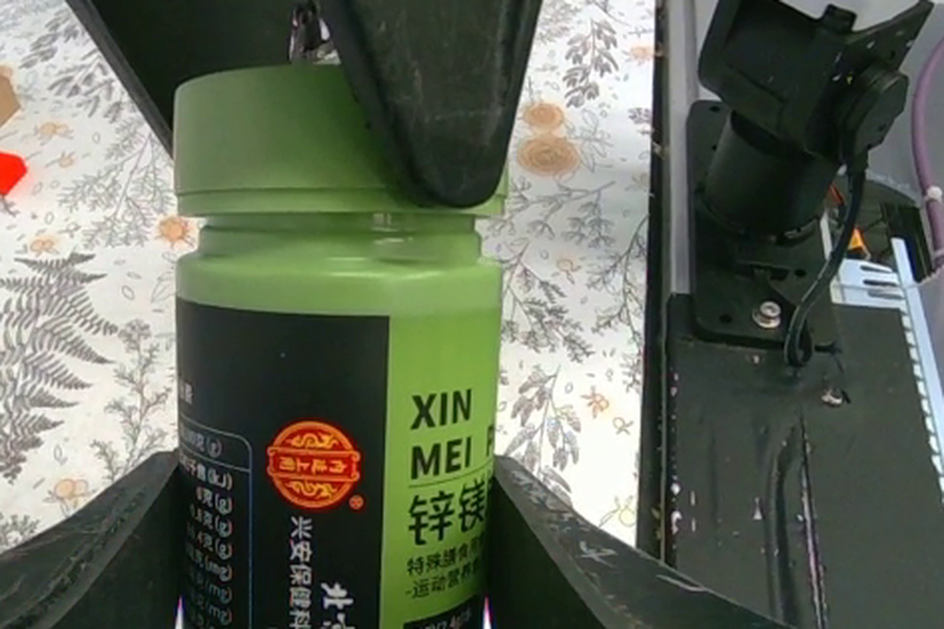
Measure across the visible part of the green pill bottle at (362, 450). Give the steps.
Real size ≈ 4.4 cm
Opposite edges: (182, 450), (491, 450)
Size in the image = 491 - 182 = 309 px
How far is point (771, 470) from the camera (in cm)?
40.1
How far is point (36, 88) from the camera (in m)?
0.629
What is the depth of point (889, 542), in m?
0.375
